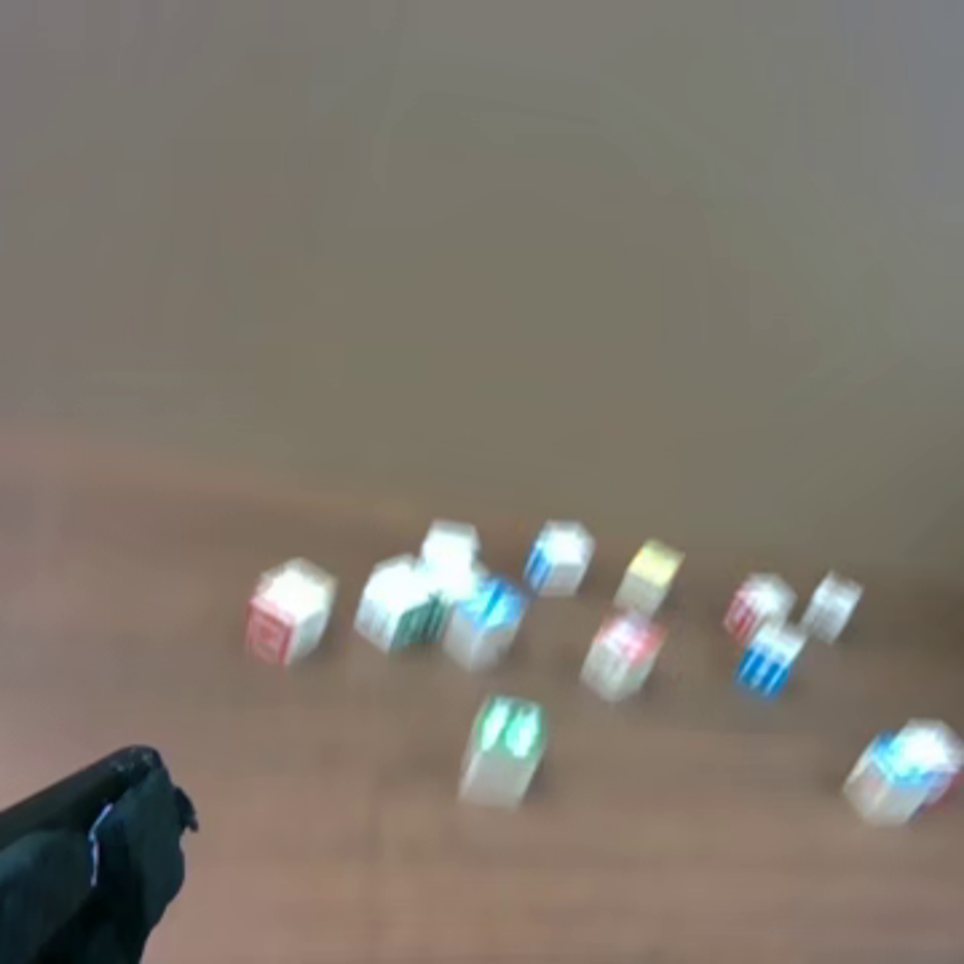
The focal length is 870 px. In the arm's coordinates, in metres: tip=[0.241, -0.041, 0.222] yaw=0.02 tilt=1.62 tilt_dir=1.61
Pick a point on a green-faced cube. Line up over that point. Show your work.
Green-faced cube: pixel (507, 737)
Going straight down, the gripper lands: below the image
Gap right in the image ~ 0.024 m
Gap up in the image ~ 0.255 m
Image right, in the arm's axes = (cos(yaw), sin(yaw)) = (cos(0.02), sin(0.02)) = (1.000, 0.020)
Image up, in the arm's axes = (-sin(yaw), cos(yaw)) = (-0.020, 1.000)
Move = gap right * image right + gap up * image up = 0.024 * (1.000, 0.020) + 0.255 * (-0.020, 1.000) = (0.019, 0.255) m
New position = tip + move = (0.241, -0.041) + (0.019, 0.255) = (0.260, 0.214) m
Length of the move = sqrt(0.019**2 + 0.255**2) = 0.256 m
Lined up already (within 0.02 m)? 0.256 >= 0.02, so no
